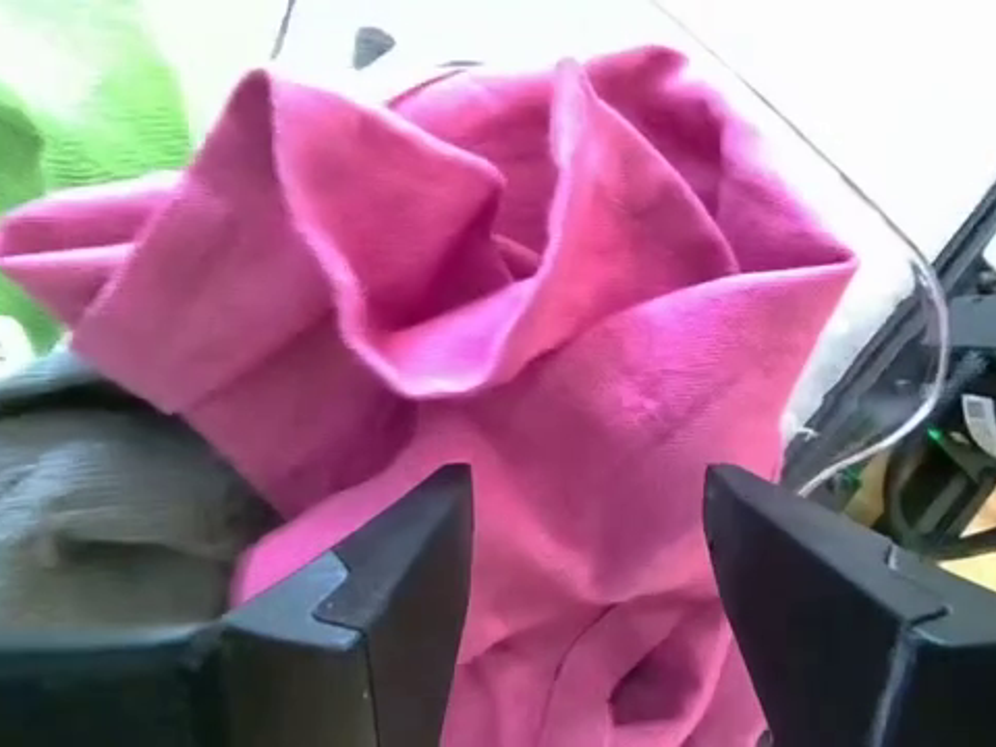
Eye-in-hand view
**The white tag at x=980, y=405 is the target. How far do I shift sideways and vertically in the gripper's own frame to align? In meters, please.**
right: 0.143, down: 0.034

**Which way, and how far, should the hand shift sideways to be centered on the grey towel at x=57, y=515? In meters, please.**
left: 0.102

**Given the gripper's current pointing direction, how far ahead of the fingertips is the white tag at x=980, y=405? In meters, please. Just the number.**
0.117

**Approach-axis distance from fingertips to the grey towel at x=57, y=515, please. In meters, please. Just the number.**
0.015

